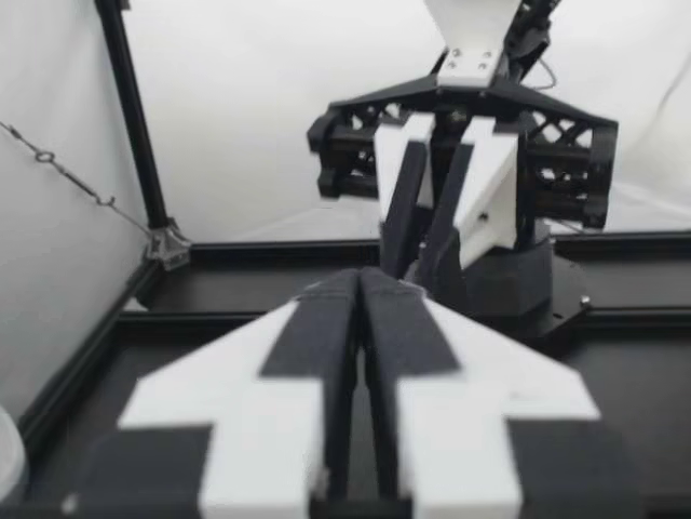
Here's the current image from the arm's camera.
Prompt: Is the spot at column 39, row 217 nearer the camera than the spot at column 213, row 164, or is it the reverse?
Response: the spot at column 39, row 217

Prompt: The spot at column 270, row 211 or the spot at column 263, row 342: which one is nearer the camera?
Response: the spot at column 263, row 342

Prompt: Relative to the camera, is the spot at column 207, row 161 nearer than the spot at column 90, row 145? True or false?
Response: false

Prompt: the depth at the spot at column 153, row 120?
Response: around 0.799m

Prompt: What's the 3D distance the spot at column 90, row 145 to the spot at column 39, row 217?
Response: around 0.116m

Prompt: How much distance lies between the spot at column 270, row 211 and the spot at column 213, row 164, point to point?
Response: around 0.088m

